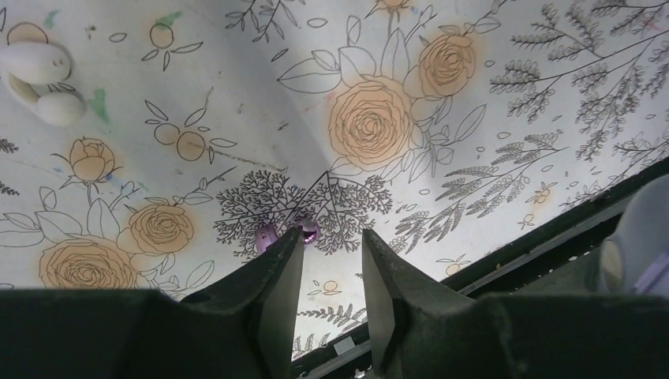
Operator: how far is the hand from the white earbud at the finger tips
Robot: approx. 12.0 cm
